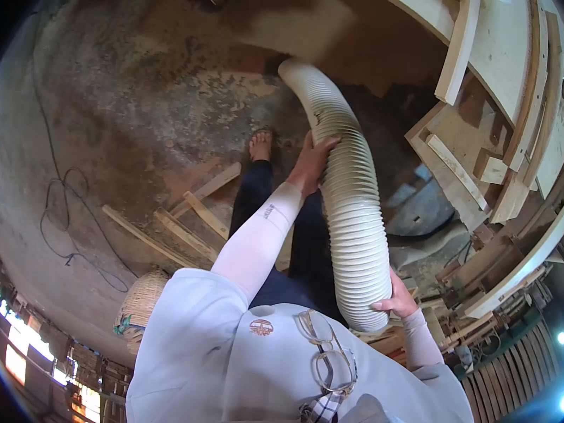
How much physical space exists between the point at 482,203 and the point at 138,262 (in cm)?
220.3

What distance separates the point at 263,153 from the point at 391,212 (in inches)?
38.56

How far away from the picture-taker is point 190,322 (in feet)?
0.731

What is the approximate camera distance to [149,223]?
134.8 cm

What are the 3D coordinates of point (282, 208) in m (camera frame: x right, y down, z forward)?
(0.001, -0.006, 0.401)

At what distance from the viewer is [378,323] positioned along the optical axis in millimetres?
451

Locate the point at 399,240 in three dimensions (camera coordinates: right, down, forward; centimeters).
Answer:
(101.9, 25.1, 169.5)

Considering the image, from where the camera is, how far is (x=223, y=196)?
1333mm

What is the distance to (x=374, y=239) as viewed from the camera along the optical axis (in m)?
0.405

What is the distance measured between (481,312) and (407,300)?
66.7 cm

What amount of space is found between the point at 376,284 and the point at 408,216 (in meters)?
1.282

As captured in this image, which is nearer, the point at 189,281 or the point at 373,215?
the point at 189,281

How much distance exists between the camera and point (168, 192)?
3.995 feet

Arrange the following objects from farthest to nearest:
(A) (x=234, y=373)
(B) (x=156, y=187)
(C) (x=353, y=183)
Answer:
1. (B) (x=156, y=187)
2. (C) (x=353, y=183)
3. (A) (x=234, y=373)

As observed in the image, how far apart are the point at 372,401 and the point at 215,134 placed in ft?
3.800

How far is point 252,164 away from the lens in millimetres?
1075

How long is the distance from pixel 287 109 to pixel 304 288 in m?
0.819

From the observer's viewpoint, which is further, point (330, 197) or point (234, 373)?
point (330, 197)

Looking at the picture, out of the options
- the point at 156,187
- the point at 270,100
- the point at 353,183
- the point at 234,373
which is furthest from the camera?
the point at 156,187

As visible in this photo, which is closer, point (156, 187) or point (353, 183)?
point (353, 183)

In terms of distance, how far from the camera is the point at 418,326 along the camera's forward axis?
1.271ft

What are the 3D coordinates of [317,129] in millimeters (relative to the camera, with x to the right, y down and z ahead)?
(82, -197, 492)

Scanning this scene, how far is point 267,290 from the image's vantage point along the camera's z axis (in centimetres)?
59.3
